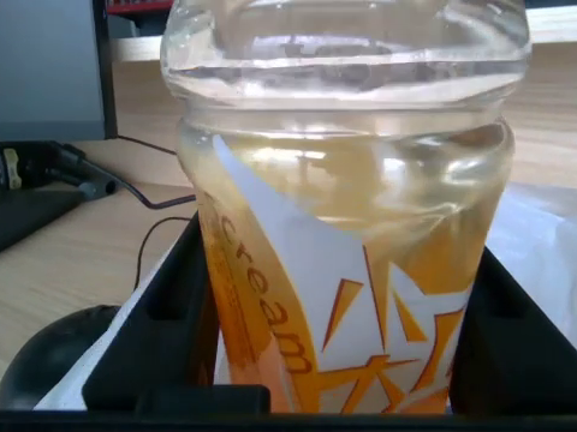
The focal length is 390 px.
Prompt: Compute the norm of the vector from the surface at [25, 213] to the surface at [129, 241]. Round it.
Response: 15 cm

Prompt: Which is the far one, the surface at [120, 155] or the surface at [76, 126]?
Response: The surface at [120, 155]

Prompt: Say the depth of the surface at [25, 213]. Round it.
Response: 45 cm

Prompt: How far is the surface at [120, 155] located from the surface at [82, 157]? Round it.
Response: 5 cm

Prompt: Give the depth of the surface at [82, 157] relative to the camera. Round it.
Response: 51 cm

